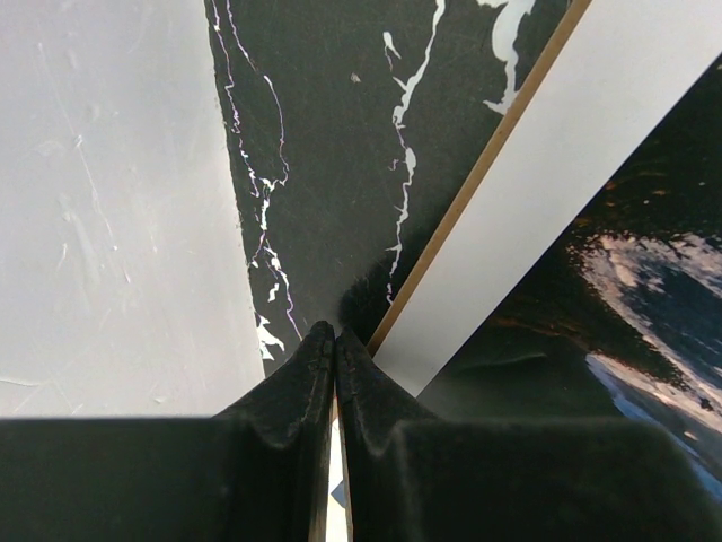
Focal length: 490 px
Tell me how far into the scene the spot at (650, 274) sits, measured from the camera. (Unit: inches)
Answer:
3.4 inches, roughly.
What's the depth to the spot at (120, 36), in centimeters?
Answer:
15.0 centimeters, roughly.
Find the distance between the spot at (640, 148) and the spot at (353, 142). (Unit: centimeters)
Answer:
That's roughly 5.5 centimeters.
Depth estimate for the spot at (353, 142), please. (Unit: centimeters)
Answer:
It's about 10.7 centimeters away.
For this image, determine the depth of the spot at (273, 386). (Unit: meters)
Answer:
It's 0.093 meters away.
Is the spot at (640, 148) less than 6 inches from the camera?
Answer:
Yes.
